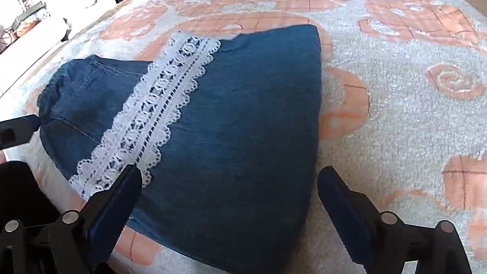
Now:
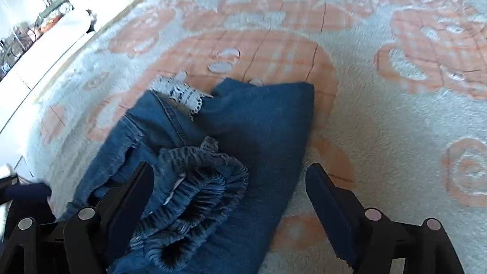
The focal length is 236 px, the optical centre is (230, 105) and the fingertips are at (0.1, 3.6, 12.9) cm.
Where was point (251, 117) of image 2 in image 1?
[268, 48]
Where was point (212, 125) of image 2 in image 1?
[231, 59]
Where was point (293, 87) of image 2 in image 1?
[301, 26]
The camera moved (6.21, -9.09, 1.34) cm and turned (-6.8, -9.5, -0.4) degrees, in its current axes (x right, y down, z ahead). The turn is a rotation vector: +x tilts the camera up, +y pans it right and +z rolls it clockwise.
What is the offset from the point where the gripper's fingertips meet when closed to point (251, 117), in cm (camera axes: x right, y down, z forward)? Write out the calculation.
Match in image 1: (268, 48)
Lens distortion: small
Corrected for the turn = (268, 48) rotated by (6.8, 9.5, 0.4) degrees = (313, 15)
Parallax in y = 15 − 117 = -102 px
Pixels from centre = 15 − 105 = -90 px
Depth = (focal length × move down − pixels from centre × move ahead) / parallax = (236 × (-9.09) − (-90) × 1.34) / (-102) = (-2145.24 − (-120.6)) / (-102) = -2024.64 / (-102) = 19.8 cm
Right of the camera = (x − centre x) × depth / focal length = (251 − 230) × 19.8 / 236 = 1.8 cm
Down from the camera = (y − centre y) × depth / focal length = (117 − 105) × 19.8 / 236 = 1.0 cm
Offset = (right, down, depth) − fingertips = (1.8, 1.0, 19.8) − (0.1, 3.6, 12.9) = (1.7, -2.6, 6.9) cm
Between the fingers? no
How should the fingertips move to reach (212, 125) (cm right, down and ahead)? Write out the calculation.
Match in image 1: (231, 59)
Lens distortion: small
Corrected for the turn = (231, 59) rotated by (6.8, 9.5, 0.4) degrees = (272, 28)
Parallax in y = 28 − 125 = -97 px
Pixels from centre = 28 − 105 = -77 px
Depth = (focal length × move down − pixels from centre × move ahead) / parallax = (236 × (-9.09) − (-77) × 1.34) / (-97) = (-2145.24 − (-103.18)) / (-97) = -2042.06 / (-97) = 21.1 cm
Right of the camera = (x − centre x) × depth / focal length = (212 − 230) × 21.1 / 236 = -1.6 cm
Down from the camera = (y − centre y) × depth / focal length = (125 − 105) × 21.1 / 236 = 1.8 cm
Offset = (right, down, depth) − fingertips = (-1.6, 1.8, 21.1) − (0.1, 3.6, 12.9) = (-1.7, -1.8, 8.2) cm
Between the fingers? no
